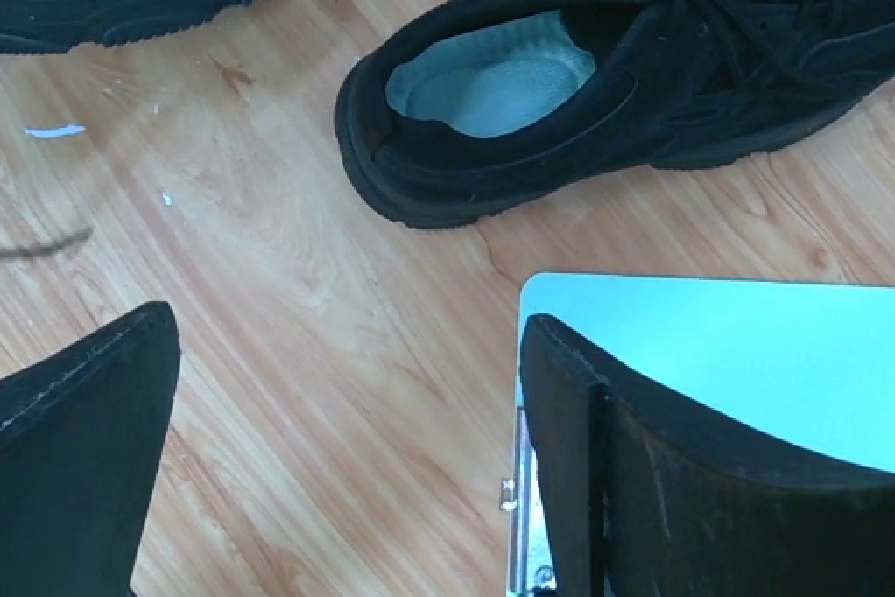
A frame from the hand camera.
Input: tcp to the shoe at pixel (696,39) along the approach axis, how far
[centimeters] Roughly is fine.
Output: 14 cm.
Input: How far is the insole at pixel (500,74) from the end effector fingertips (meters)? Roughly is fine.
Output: 0.20 m.
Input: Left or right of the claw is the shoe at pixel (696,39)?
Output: Right.
